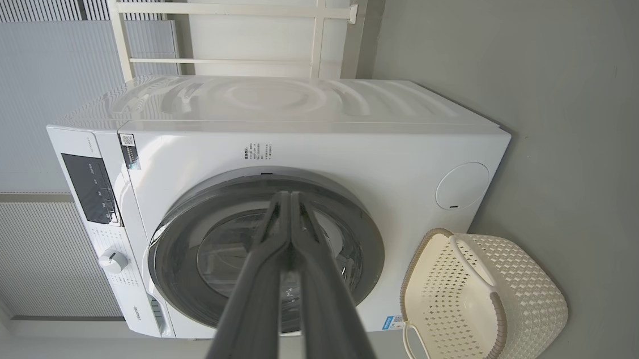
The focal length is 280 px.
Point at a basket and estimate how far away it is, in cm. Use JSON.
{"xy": [479, 269], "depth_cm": 40.1}
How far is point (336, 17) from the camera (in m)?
1.040
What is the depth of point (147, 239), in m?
0.512
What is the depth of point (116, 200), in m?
0.473
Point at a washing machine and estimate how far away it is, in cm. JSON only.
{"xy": [182, 150], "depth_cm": 43.6}
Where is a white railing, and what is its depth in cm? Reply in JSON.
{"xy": [119, 8], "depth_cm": 87.4}
